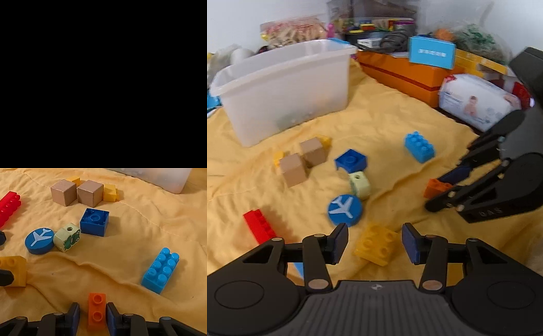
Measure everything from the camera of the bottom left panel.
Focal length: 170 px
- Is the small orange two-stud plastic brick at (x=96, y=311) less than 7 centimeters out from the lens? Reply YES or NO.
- NO
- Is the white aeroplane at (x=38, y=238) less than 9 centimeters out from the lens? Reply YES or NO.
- NO
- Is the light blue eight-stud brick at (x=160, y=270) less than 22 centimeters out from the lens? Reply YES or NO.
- YES
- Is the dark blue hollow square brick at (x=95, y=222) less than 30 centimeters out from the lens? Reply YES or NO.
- YES
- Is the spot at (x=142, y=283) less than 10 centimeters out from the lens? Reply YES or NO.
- NO
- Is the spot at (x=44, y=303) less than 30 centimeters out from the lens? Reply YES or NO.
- YES
